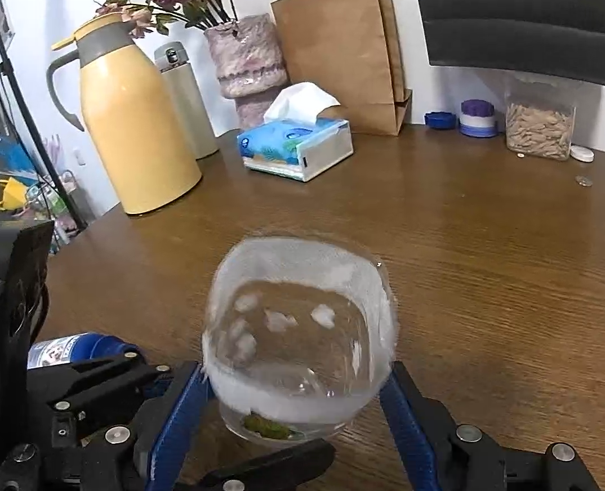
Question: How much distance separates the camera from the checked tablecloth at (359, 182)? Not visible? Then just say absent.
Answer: absent

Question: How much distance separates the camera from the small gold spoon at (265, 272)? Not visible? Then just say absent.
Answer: absent

